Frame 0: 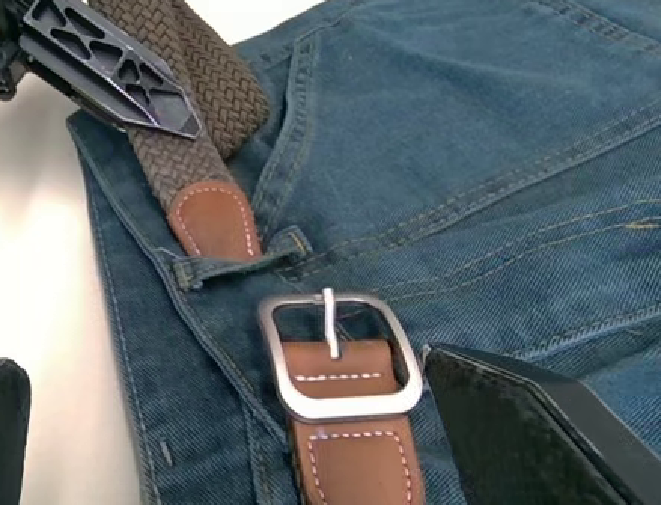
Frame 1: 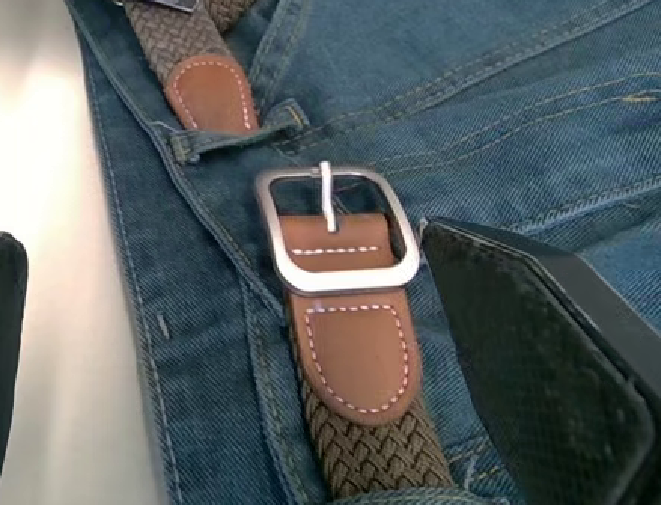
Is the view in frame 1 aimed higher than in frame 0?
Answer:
no
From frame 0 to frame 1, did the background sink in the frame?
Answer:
no
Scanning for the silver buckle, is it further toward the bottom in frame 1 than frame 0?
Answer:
no
